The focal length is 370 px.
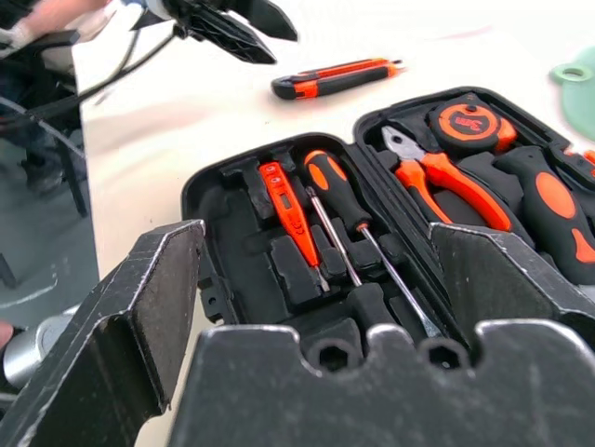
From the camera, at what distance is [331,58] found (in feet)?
1.490

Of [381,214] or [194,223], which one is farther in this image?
[381,214]

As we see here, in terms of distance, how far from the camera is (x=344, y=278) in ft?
0.774

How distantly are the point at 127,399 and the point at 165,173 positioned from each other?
0.310m

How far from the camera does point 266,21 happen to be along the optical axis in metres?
0.287

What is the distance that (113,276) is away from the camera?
6.5 centimetres

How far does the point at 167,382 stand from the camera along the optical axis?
69 mm

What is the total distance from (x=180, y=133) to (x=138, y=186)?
0.078m

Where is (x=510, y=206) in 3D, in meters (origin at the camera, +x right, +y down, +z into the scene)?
(0.148, -0.009, 0.252)

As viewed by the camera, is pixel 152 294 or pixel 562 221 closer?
pixel 152 294

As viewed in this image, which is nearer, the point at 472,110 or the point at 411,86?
the point at 472,110

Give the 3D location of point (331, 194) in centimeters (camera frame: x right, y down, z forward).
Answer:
(2.8, -1.9, 27.7)

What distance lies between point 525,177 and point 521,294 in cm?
23.5

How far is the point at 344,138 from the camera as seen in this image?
355 mm

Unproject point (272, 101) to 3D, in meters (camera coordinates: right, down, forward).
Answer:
(-0.024, -0.129, 0.405)

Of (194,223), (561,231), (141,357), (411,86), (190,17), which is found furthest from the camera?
(411,86)

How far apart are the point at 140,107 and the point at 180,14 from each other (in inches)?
6.62

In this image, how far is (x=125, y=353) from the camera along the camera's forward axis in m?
0.061

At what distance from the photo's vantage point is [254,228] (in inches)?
11.24

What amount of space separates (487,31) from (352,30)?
168 millimetres

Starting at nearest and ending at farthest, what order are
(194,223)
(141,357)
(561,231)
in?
(141,357), (194,223), (561,231)

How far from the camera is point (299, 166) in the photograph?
1.008ft

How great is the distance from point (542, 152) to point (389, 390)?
0.300m
